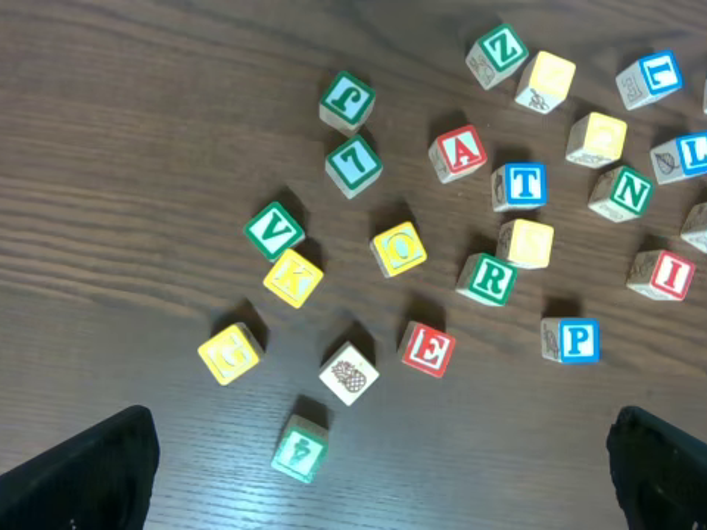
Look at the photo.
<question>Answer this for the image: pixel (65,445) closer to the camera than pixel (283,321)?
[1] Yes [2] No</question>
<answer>1</answer>
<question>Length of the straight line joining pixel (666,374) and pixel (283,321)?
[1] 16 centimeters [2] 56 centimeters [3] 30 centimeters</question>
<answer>3</answer>
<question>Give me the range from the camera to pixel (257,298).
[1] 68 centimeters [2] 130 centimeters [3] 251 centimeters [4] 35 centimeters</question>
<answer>4</answer>
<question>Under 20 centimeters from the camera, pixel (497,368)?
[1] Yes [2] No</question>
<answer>2</answer>
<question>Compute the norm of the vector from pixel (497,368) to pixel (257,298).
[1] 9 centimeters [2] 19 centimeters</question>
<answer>2</answer>
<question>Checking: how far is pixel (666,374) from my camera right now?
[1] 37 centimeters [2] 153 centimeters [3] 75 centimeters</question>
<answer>1</answer>
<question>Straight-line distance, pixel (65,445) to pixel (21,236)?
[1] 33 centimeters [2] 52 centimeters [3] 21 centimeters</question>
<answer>1</answer>
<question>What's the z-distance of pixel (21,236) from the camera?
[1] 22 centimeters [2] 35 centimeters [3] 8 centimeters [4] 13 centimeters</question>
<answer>2</answer>
